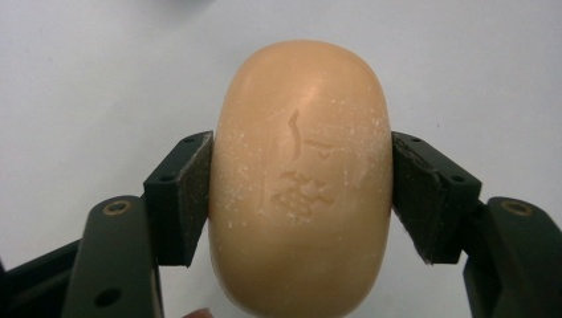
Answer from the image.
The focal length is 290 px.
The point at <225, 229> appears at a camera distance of 8 cm.
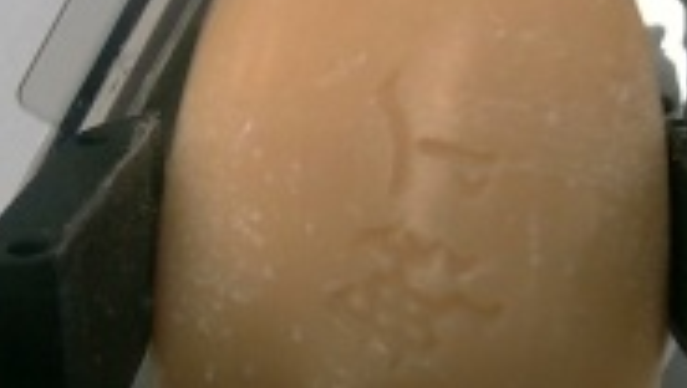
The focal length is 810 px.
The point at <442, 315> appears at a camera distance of 8 cm.
